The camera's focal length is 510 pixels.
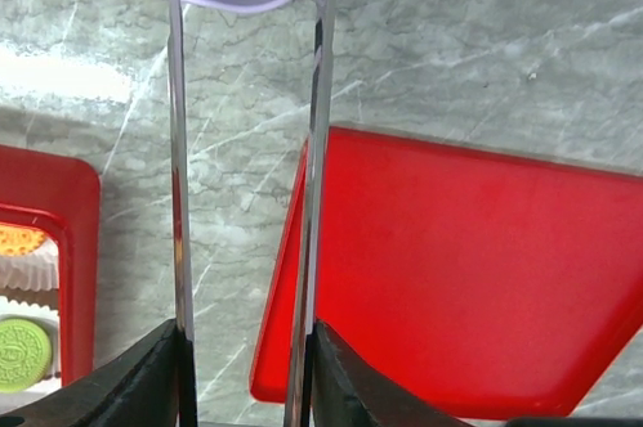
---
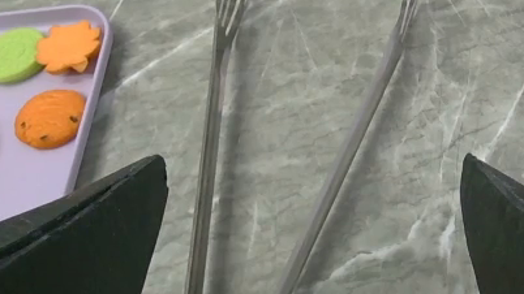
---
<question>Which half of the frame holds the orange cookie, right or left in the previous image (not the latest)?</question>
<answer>left</answer>
